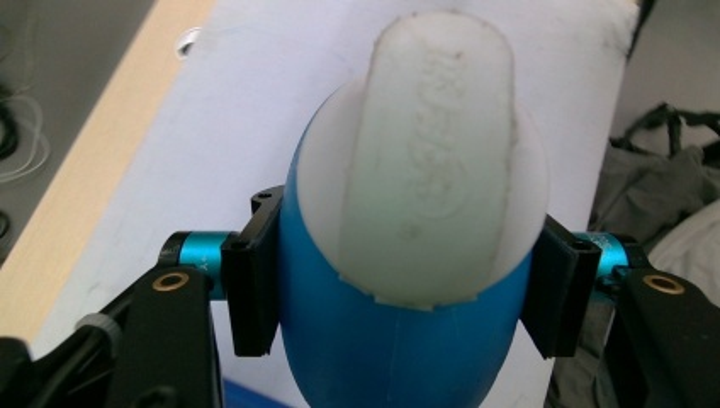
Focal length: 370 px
[request] Say the depth of the surface at (264, 274).
A: 0.05 metres
B: 0.08 metres
[reply] B
[request] distance from camera to the surface at (218, 133)?
A: 0.43 metres
B: 0.75 metres
C: 2.29 metres
D: 1.31 metres
[reply] A
[request] For this image, determine the depth of the surface at (379, 364).
A: 0.11 metres
B: 0.03 metres
C: 0.05 metres
D: 0.07 metres
[reply] D
[request] What's the camera's distance to the surface at (270, 317)?
A: 0.36 metres
B: 0.04 metres
C: 0.09 metres
D: 0.18 metres
[reply] C
[request] how far the surface at (270, 317) from the surface at (65, 106)
A: 0.80 metres
B: 1.61 metres
[reply] B
[request] does the camera sit more than 0.9 metres from the surface at (128, 167)
A: No
B: Yes
[reply] A
